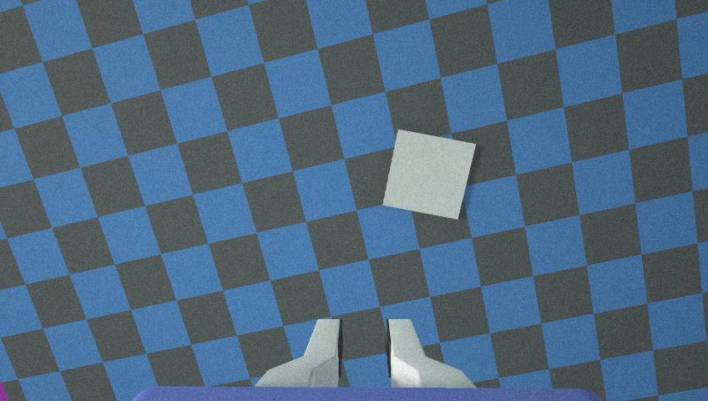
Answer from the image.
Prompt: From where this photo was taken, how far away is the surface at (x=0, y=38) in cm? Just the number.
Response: 38.9

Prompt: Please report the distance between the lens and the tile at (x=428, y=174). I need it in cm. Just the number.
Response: 38.6

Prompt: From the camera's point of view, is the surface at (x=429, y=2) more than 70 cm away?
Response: no

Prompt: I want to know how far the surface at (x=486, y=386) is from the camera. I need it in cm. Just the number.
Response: 43.1

